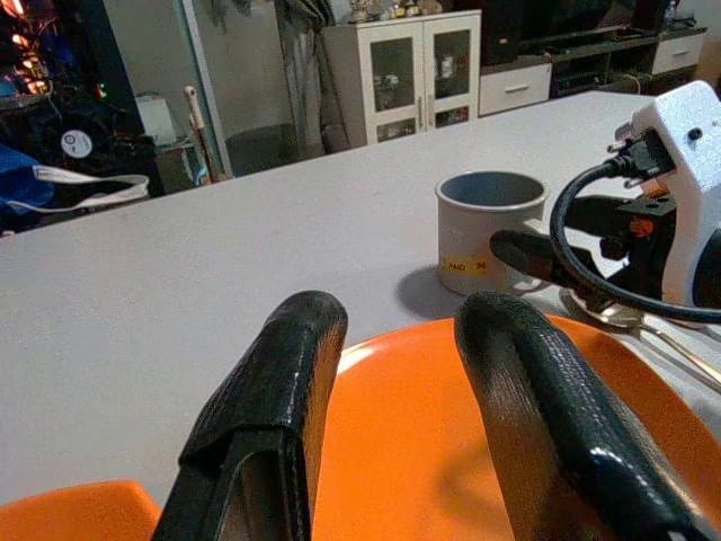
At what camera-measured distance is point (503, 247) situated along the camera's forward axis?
0.307 meters

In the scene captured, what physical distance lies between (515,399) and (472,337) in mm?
22

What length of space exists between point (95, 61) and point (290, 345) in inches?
45.24

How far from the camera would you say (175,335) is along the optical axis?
0.347 metres

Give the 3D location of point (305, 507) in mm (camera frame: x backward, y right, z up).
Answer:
(-63, -8, -33)

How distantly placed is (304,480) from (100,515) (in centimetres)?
14.3

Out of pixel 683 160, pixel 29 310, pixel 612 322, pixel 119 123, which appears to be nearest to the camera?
pixel 683 160

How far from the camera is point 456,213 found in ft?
1.076

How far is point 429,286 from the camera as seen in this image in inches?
14.89

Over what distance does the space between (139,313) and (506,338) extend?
14.33 inches

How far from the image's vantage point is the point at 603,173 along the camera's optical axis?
210 millimetres

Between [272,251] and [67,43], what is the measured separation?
882 mm

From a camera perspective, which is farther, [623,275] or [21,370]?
[21,370]

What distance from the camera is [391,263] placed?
0.418 meters

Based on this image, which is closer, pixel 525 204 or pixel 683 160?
pixel 683 160

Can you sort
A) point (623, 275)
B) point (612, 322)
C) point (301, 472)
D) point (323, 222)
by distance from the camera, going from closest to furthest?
point (301, 472) → point (623, 275) → point (612, 322) → point (323, 222)

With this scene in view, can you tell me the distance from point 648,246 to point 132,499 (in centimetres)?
24.6

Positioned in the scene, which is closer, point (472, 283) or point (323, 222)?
point (472, 283)

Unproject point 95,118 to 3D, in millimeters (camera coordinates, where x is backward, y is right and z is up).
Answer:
(-845, -497, 278)

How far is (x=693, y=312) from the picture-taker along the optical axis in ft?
0.567

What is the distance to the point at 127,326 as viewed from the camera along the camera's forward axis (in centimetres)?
36.0

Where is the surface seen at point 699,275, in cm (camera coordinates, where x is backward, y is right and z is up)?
(-20.3, 14.7, -0.2)

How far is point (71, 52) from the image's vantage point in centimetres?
98.5
